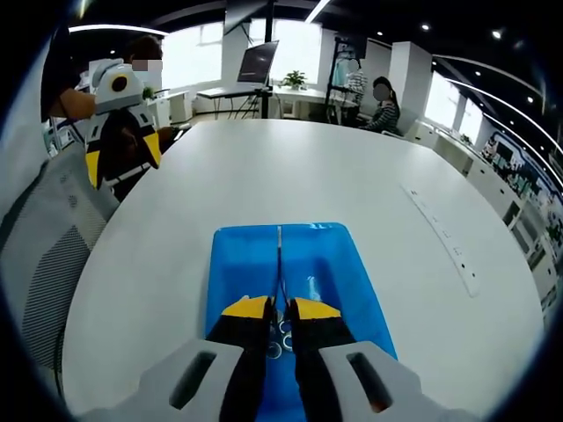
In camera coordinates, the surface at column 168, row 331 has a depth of 0.123 metres.
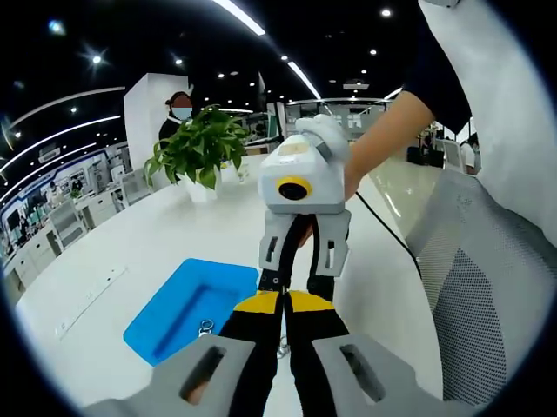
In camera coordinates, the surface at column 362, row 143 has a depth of 0.212 metres.
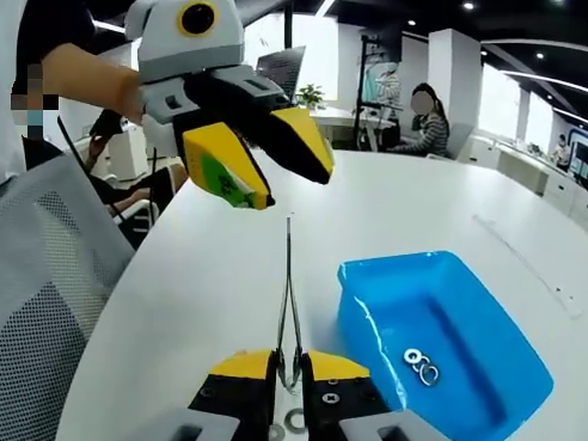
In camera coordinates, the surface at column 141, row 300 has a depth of 0.207 metres.
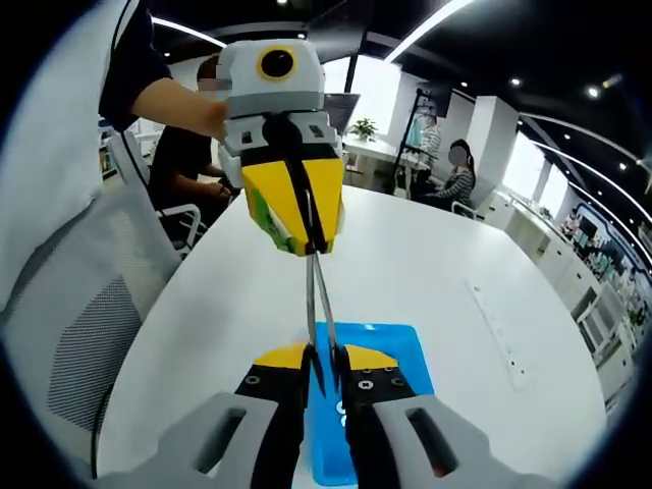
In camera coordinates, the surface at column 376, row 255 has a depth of 0.433 metres.
